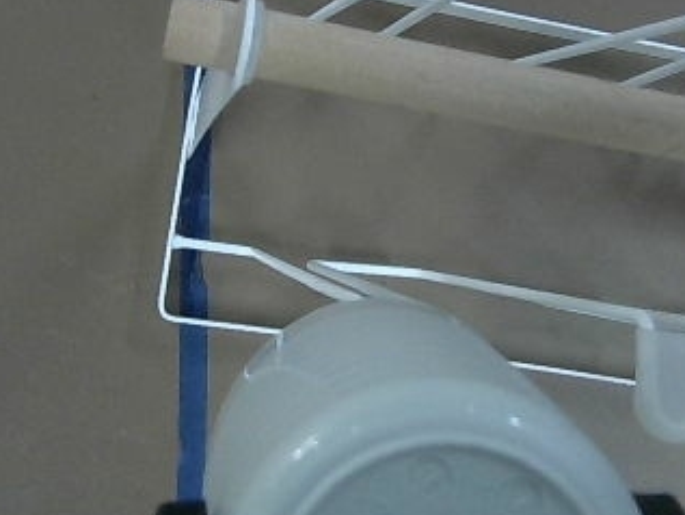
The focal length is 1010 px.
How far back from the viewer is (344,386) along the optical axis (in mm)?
147

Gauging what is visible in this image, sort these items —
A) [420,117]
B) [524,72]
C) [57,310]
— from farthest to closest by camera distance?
[420,117] > [57,310] > [524,72]

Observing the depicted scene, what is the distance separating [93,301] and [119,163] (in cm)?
4.9

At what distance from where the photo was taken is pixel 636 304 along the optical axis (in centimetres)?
38.6

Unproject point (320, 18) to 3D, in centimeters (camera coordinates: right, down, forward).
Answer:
(-0.8, -8.7, 36.0)

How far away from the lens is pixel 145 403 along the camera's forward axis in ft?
1.158

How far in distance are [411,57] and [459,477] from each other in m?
0.088

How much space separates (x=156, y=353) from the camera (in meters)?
0.353

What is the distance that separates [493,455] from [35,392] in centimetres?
24.4

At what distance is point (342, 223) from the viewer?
1.197 ft

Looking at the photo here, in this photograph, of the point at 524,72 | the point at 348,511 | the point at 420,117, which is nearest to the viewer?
the point at 348,511

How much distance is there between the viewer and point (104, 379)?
13.79 inches

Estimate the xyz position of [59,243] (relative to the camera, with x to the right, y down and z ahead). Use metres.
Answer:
(-0.098, -0.005, 0.347)

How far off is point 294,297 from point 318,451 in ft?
0.739

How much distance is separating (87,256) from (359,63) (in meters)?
0.187

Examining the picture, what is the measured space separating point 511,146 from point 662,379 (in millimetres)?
168

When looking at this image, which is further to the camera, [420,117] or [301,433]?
[420,117]

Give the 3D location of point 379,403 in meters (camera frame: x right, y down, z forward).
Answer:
(0.005, 0.020, 0.139)

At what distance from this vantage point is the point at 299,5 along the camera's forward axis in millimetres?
361

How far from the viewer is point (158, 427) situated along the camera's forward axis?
354mm

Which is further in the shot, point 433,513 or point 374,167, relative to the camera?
point 374,167

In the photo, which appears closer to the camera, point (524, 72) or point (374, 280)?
point (524, 72)

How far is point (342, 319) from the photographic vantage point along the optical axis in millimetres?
186
